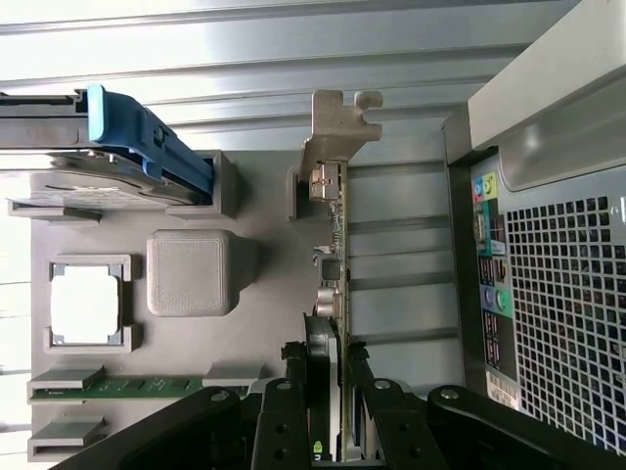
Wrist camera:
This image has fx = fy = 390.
> Can you tell how far the black fan near 318,338 is from the camera? Round it.
15 centimeters
> In three-dimensional space, how far apart are the silver bracket near 337,127 and the black fan near 318,338? Round it.
8 centimeters
> Can you tell if pixel 562,413 is closer to the camera than the silver bracket near 337,127?
no
